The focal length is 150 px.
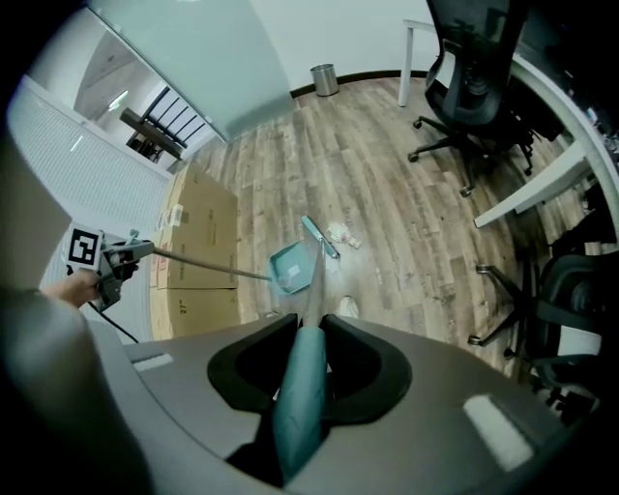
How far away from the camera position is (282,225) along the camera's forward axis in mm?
872

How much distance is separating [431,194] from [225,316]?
136.6cm

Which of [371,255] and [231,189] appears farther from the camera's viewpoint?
[231,189]

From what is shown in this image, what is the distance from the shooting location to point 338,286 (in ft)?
2.328

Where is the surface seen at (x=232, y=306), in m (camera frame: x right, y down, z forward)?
(-0.491, 0.385, 0.776)

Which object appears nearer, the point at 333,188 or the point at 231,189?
the point at 333,188

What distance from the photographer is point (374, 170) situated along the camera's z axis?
79.9 centimetres

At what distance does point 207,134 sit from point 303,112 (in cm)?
144.0

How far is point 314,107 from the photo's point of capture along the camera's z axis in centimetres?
110.1

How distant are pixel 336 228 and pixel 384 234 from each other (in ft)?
0.840

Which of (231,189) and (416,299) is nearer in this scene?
(416,299)

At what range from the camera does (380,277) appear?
66.6 cm

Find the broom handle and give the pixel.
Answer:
(301,397)

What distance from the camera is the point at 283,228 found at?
865 mm

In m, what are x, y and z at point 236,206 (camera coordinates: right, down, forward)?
(-0.585, -0.282, 1.012)

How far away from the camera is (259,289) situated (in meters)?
0.821

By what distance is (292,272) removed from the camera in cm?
77.8

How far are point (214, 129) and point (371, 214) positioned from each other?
1847mm
